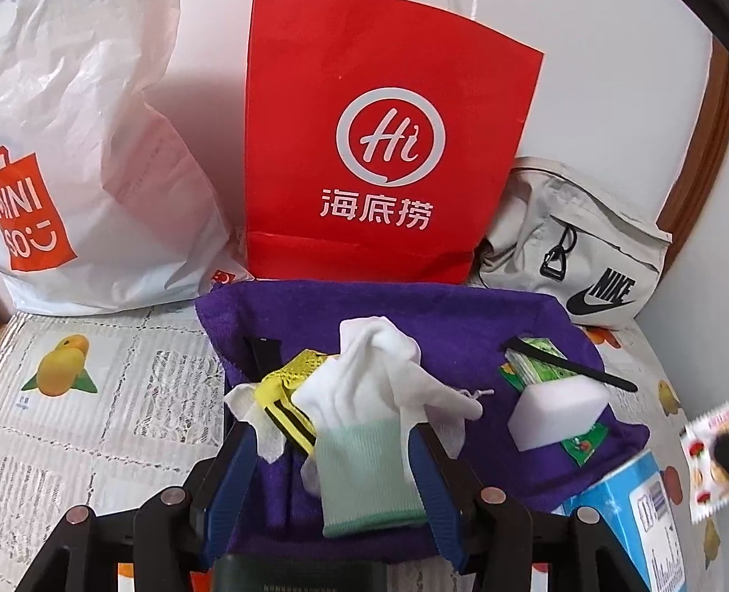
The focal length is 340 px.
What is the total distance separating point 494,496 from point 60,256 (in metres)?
0.278

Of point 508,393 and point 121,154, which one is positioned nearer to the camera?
point 121,154

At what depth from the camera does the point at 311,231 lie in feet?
0.971

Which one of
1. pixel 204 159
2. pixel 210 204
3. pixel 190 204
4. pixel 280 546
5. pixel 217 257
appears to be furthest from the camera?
pixel 204 159

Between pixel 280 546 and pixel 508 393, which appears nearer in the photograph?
pixel 280 546

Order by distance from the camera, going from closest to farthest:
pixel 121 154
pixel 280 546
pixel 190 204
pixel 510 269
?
pixel 280 546 < pixel 121 154 < pixel 190 204 < pixel 510 269

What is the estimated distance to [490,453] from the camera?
9.01 inches

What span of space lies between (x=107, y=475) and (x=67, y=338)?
0.142 meters

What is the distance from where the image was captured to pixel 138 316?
254 mm

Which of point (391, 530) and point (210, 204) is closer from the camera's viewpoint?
point (391, 530)

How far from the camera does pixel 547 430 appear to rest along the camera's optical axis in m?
0.214

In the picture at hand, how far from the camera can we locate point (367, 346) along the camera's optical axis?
0.611ft

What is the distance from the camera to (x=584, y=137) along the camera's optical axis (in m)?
0.376

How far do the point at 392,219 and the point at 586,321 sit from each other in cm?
29.6

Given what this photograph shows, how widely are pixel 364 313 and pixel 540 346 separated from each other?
17.2 cm

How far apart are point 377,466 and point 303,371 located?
72 millimetres

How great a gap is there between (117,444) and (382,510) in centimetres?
18.0

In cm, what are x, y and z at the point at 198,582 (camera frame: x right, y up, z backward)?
(-9.1, -15.8, -12.3)

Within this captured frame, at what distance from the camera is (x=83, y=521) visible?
4.7 cm

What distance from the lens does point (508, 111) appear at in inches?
9.21

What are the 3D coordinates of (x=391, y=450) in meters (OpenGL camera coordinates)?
(0.015, -0.081, -0.166)

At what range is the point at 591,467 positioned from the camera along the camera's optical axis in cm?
21.5

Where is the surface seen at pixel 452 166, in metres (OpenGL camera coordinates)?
(0.074, 0.109, -0.264)
